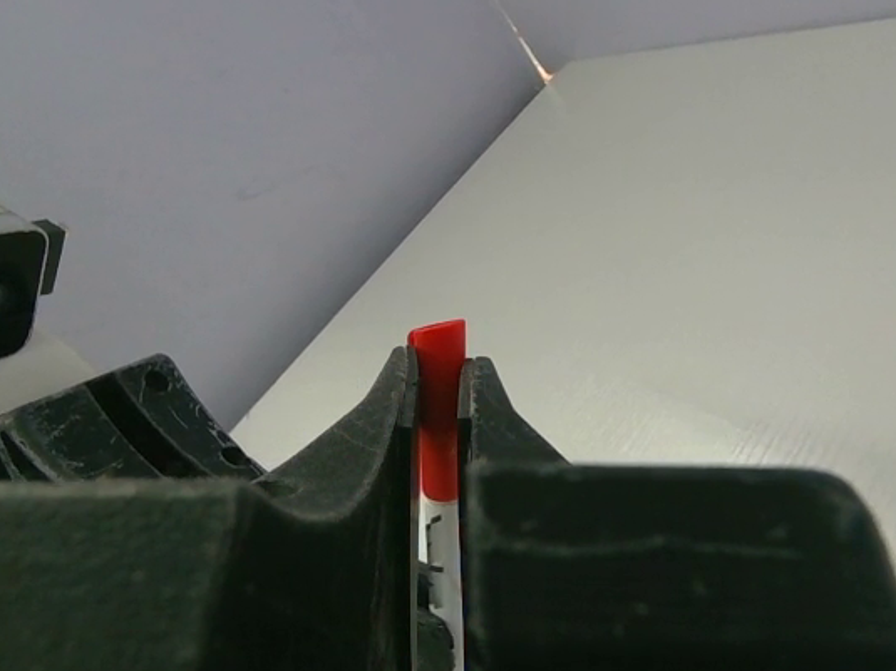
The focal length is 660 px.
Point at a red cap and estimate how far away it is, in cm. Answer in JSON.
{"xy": [439, 343], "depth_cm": 14.3}
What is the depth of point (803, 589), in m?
0.03
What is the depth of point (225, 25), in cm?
65.2
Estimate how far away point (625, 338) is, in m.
0.45
